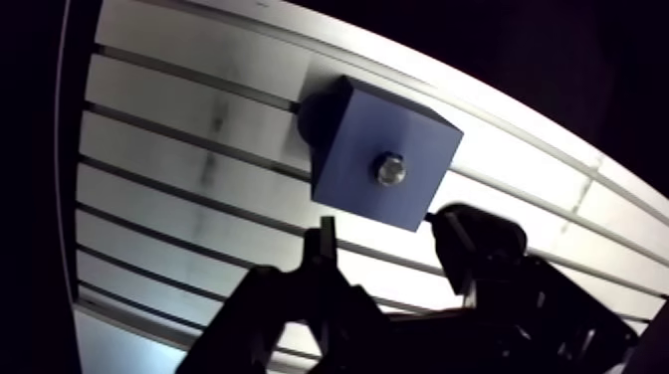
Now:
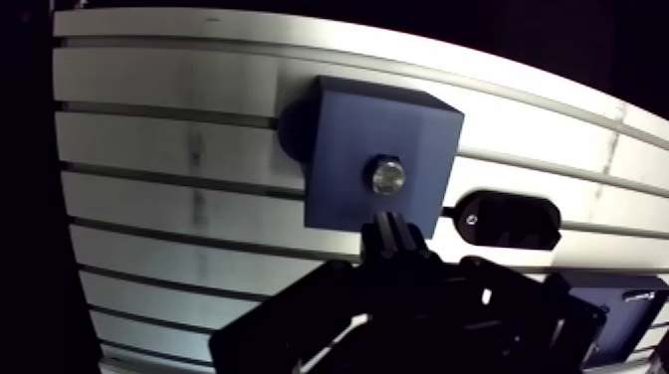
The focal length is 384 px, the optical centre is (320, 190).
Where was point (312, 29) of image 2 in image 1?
[344, 33]
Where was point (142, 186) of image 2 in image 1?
[160, 140]
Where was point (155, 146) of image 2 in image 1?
[182, 106]
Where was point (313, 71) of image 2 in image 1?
[339, 70]
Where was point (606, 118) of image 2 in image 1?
[584, 165]
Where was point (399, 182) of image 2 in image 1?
[400, 177]
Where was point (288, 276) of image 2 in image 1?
[279, 248]
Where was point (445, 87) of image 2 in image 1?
[449, 107]
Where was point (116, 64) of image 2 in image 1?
[163, 23]
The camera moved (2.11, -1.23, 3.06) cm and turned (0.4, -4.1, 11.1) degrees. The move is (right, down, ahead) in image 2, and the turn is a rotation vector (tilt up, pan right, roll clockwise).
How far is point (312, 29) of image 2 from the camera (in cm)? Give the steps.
Match in image 1: (344, 33)
Lens distortion: too large to triangulate
Estimated depth ≈ 23.0 cm
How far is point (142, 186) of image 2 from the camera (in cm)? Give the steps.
Match in image 1: (160, 140)
Lens distortion: too large to triangulate
Estimated depth ≈ 27.0 cm
